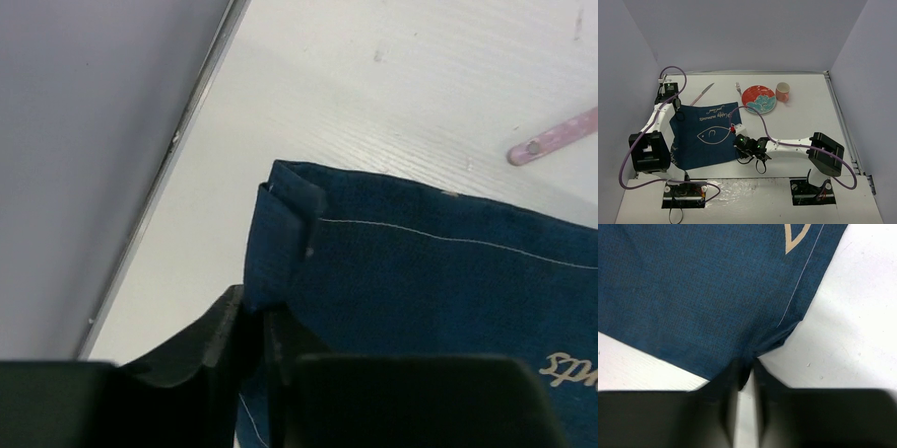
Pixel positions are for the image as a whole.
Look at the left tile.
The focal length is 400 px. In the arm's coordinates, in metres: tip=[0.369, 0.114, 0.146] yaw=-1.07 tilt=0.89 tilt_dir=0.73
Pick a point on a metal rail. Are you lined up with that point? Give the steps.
Metal rail: at (182, 142)
Going straight down, the gripper lands at: (313, 269)
Offset right in the image: about -0.100 m
Offset up in the image: about 0.094 m
Image right, in the arm's axes = (cos(yaw), sin(yaw)) = (cos(-1.07), sin(-1.07)) = (0.480, -0.877)
Image up, in the arm's axes = (-sin(yaw), cos(yaw)) = (0.877, 0.480)
Move = offset right * image right + offset up * image up = -0.100 * (0.480, -0.877) + 0.094 * (0.877, 0.480) = (0.034, 0.133) m
New position = tip + move = (0.369, 0.114) + (0.034, 0.133) = (0.403, 0.247) m
Length of the move = sqrt(0.034^2 + 0.133^2) = 0.137 m
Lined up (within 0.02 m)? 0.137 >= 0.02, so no
